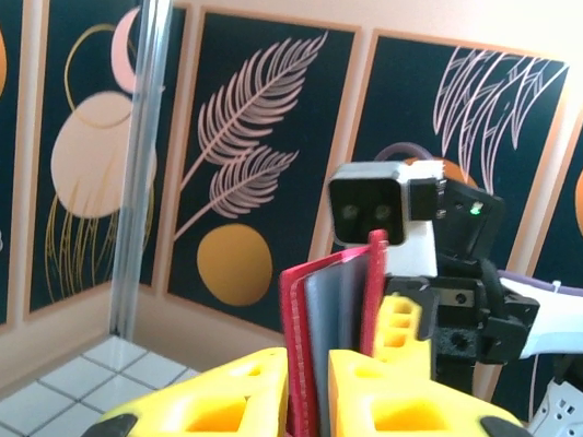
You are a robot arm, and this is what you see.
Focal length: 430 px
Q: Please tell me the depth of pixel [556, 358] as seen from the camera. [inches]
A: 19.9 inches
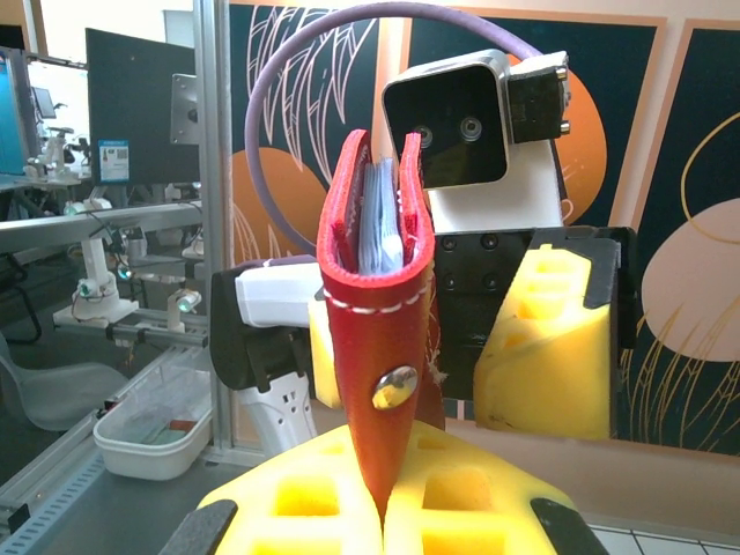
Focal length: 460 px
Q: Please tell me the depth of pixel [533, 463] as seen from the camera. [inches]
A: 30.9 inches
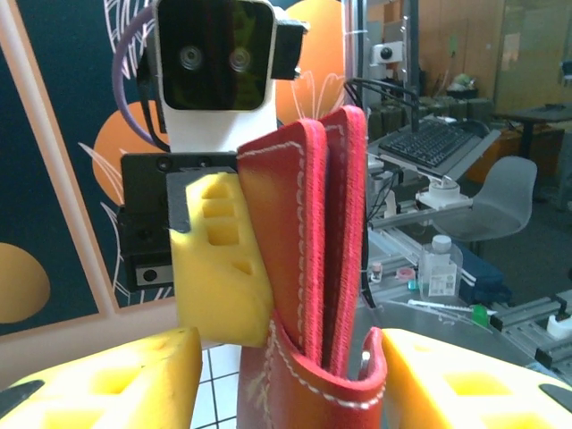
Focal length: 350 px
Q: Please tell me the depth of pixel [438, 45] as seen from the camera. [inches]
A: 158.5 inches
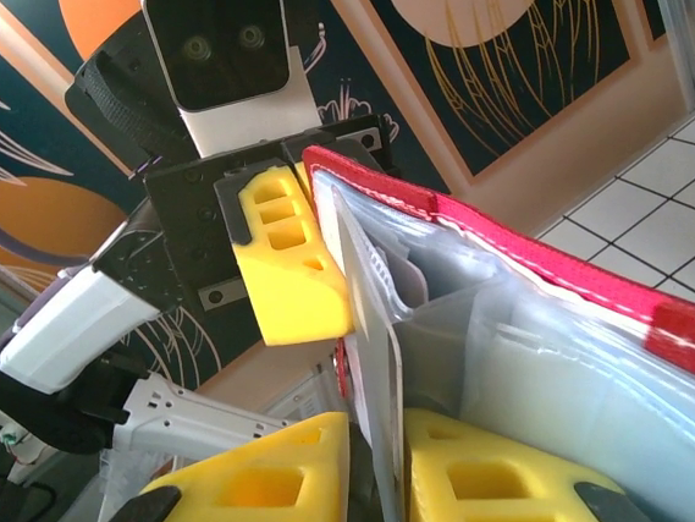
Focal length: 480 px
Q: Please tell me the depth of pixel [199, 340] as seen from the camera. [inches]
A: 30.8 inches
